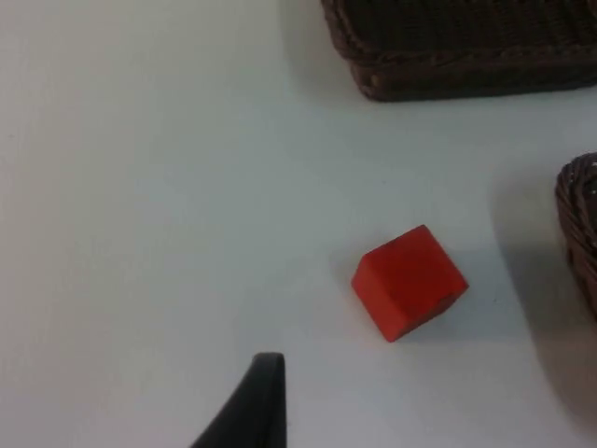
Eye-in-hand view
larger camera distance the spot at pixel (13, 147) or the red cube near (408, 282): The spot at pixel (13, 147).
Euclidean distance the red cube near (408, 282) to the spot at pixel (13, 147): 12 in.
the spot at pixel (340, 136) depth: 18 in.
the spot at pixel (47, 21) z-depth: 19 in.
